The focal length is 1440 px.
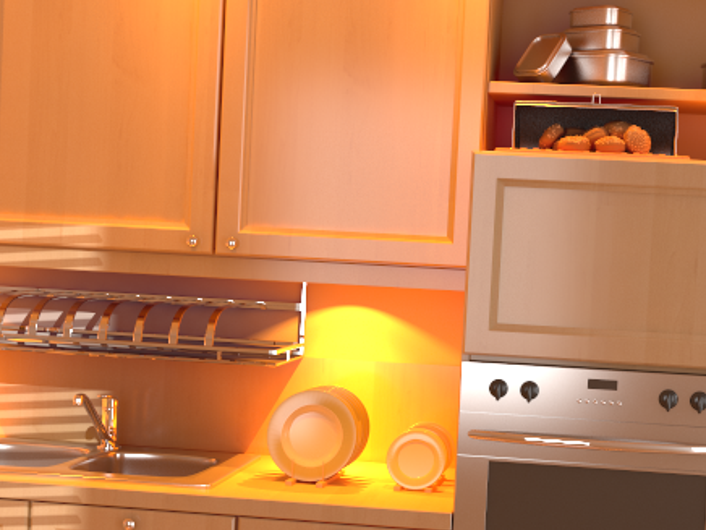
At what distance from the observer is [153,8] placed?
3.31 meters

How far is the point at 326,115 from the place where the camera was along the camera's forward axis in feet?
10.6

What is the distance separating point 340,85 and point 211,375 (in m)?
0.85

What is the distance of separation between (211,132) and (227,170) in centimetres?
9

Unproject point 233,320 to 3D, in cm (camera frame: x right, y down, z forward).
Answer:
(-30, 14, 362)

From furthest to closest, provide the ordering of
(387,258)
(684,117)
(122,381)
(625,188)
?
(122,381) → (684,117) → (387,258) → (625,188)

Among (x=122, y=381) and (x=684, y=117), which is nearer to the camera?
(x=684, y=117)

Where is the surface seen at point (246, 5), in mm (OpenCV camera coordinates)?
(-235, -578, 3261)

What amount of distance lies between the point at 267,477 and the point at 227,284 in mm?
571

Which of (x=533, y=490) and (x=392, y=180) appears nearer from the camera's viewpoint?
(x=533, y=490)

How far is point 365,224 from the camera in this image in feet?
10.6

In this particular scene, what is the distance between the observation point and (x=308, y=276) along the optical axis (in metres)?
3.27

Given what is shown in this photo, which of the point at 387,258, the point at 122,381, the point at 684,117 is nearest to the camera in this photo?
the point at 387,258

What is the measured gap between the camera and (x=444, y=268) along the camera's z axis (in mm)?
3220

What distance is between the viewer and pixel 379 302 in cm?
355

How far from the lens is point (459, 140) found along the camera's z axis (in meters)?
3.18

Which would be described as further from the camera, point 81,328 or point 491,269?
point 81,328

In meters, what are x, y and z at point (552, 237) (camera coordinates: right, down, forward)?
(0.40, -0.06, 2.89)

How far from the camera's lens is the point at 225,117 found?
3272mm

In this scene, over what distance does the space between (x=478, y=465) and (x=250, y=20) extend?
1129mm

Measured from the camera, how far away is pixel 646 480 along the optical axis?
2.85 meters

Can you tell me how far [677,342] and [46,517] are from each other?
1.37m

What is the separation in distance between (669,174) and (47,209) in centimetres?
143
